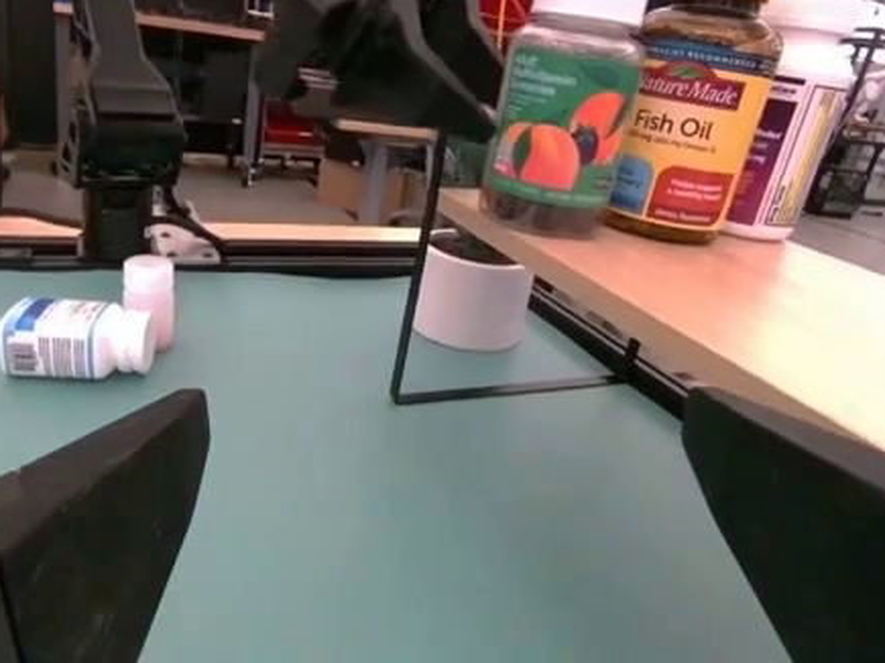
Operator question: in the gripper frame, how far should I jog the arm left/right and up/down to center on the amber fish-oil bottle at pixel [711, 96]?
144 millimeters right, then 37 millimeters up
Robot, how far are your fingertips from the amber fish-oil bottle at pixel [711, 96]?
272 millimeters
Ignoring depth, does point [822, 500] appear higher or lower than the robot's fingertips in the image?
lower
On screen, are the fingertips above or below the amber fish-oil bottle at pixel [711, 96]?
below
